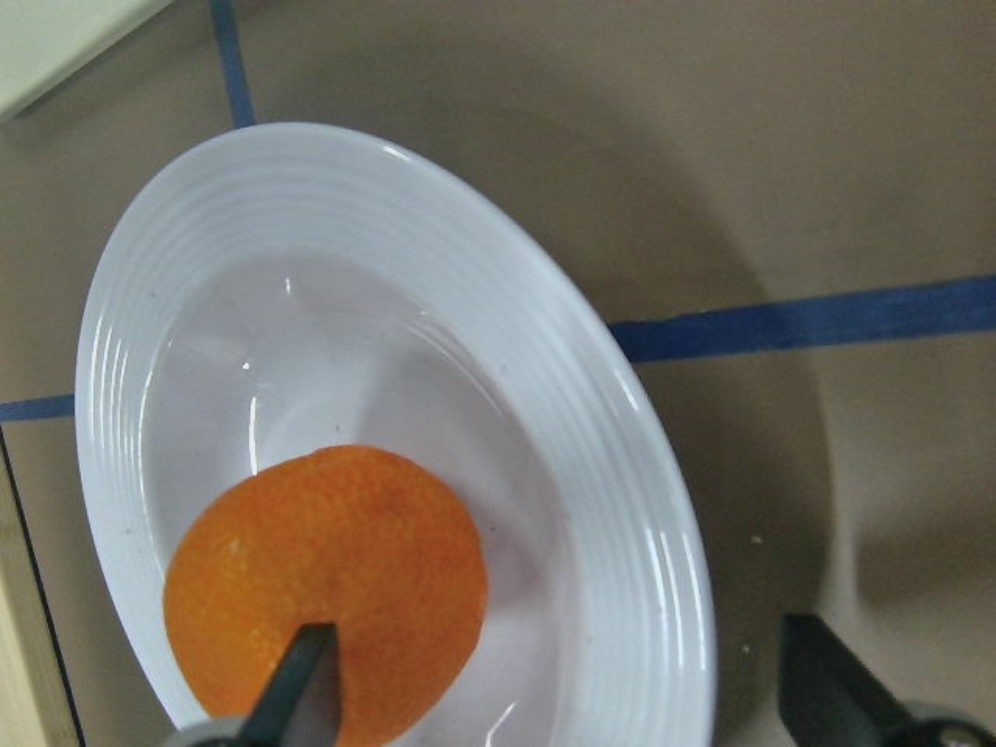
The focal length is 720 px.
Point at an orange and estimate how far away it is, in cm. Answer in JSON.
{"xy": [324, 584], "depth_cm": 14.6}
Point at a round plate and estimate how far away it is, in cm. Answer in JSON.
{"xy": [623, 469], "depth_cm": 13.6}
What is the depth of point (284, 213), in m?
0.18
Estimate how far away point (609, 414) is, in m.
0.14
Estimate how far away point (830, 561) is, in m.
0.15
